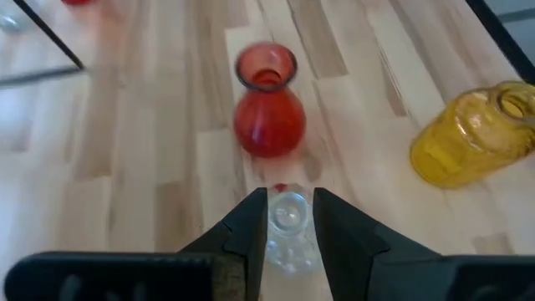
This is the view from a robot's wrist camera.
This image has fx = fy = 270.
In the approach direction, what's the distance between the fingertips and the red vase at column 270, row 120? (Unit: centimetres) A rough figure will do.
12

